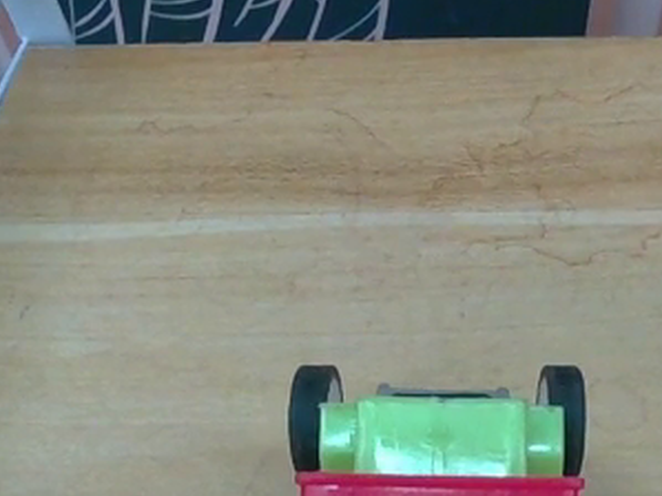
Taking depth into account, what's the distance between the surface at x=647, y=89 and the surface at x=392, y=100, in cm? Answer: Around 5.3 cm, point to point.
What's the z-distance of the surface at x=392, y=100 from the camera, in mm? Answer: 183 mm from the camera.
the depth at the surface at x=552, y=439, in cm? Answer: It's about 8.1 cm away.
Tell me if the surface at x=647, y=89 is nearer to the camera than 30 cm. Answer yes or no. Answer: yes
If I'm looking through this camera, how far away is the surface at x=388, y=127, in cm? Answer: Somewhere near 17.8 cm.
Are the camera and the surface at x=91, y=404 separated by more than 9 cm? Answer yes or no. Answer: yes
